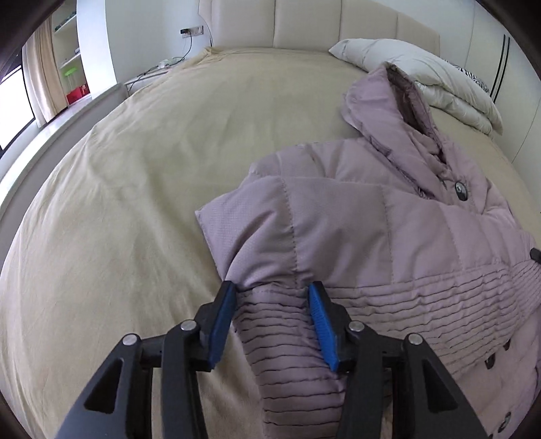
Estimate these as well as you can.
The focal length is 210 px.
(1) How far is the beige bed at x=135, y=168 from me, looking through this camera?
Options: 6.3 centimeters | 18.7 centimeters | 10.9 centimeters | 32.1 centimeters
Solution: 18.7 centimeters
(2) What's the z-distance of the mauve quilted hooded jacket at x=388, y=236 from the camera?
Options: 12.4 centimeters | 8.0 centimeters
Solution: 12.4 centimeters
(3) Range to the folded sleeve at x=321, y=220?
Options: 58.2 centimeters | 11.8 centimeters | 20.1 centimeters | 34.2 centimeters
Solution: 11.8 centimeters
